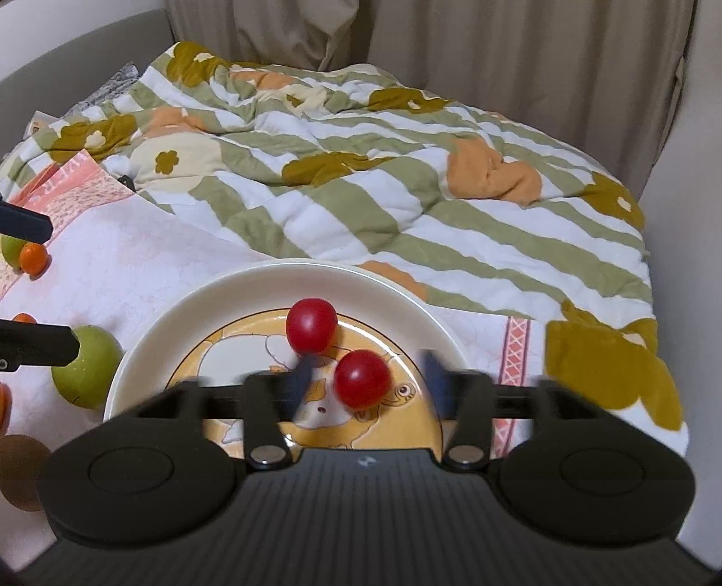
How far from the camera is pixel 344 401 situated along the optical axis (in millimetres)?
164

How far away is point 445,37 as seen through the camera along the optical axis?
92.8 centimetres

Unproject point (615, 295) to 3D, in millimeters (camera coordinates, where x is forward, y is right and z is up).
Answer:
(462, 430, -30)

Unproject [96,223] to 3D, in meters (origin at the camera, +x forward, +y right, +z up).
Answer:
(0.274, -0.288, 0.058)

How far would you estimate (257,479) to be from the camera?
49 millimetres

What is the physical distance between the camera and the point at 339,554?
0.03m

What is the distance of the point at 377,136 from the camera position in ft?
2.40

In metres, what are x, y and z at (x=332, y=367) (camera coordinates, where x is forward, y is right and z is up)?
(0.189, -0.019, -0.052)

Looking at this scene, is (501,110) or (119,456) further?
(501,110)

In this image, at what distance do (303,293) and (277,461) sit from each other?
154 mm

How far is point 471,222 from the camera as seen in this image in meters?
0.59

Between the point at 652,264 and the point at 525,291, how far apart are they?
2.079ft

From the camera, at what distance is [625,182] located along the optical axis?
2.853ft

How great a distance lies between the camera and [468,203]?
2.032ft

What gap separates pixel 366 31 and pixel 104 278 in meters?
1.20

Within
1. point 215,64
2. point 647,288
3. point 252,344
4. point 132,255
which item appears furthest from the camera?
point 215,64

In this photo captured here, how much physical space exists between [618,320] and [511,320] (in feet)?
1.16

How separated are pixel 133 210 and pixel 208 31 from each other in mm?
1411

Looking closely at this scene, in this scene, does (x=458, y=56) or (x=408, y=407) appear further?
(x=458, y=56)

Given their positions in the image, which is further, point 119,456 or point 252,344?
point 252,344

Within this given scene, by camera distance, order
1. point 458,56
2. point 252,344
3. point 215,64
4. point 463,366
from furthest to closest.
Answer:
point 458,56, point 215,64, point 252,344, point 463,366

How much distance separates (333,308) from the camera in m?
0.21

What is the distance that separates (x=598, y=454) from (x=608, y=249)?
2.108 feet
